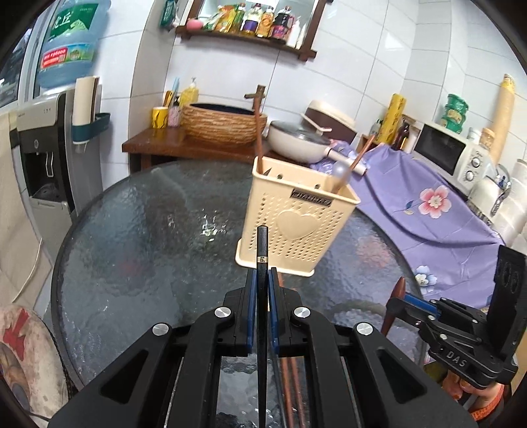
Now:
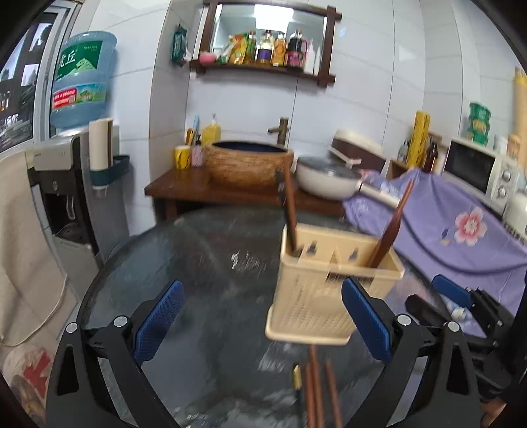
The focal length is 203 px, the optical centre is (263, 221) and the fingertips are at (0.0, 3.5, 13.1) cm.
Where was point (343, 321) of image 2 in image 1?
[306, 251]
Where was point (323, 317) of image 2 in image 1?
[289, 243]
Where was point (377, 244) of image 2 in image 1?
[337, 180]
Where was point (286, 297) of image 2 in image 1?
[255, 215]
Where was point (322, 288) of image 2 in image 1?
[287, 203]
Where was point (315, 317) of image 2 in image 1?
[281, 241]
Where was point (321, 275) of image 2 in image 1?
[287, 189]
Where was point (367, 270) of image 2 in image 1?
[328, 193]
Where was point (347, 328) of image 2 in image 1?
[310, 259]
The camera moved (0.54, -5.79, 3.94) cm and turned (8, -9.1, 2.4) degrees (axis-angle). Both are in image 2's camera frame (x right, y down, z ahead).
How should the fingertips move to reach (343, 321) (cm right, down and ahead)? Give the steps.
In image 1: (306, 251)
Lens distortion: too large to triangulate
Depth ~ 22.8 cm
Right of the camera ~ 10.5 cm
Down from the camera ~ 13.2 cm
Offset = (right, down, depth) - fingertips = (10.5, 13.2, 22.8) - (0.0, 3.5, 13.1) = (10.5, 9.7, 9.7) cm
If I closed now, would that point be between the fingertips? no
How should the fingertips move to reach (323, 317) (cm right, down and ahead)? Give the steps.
In image 1: (289, 243)
Lens distortion: too large to triangulate
Depth ~ 22.5 cm
Right of the camera ~ 7.6 cm
Down from the camera ~ 12.1 cm
Offset = (right, down, depth) - fingertips = (7.6, 12.1, 22.5) - (0.0, 3.5, 13.1) = (7.6, 8.6, 9.4) cm
If I closed now, would that point be between the fingertips? no
